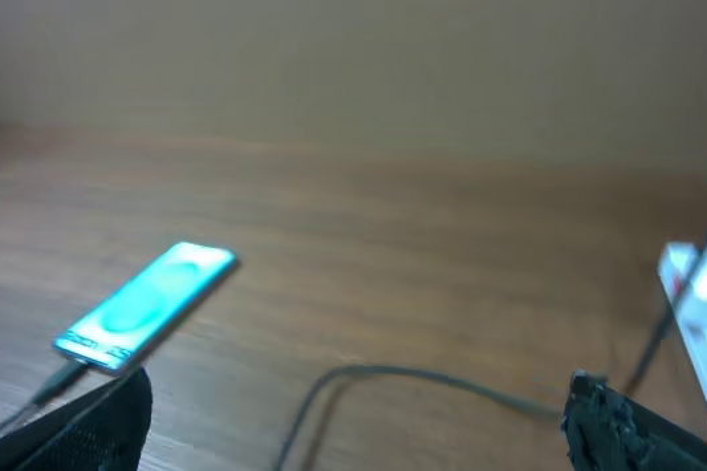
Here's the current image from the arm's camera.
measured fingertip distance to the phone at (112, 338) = 28.6 centimeters.
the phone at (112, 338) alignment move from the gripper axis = 18.2 centimeters to the left, 12.6 centimeters down.
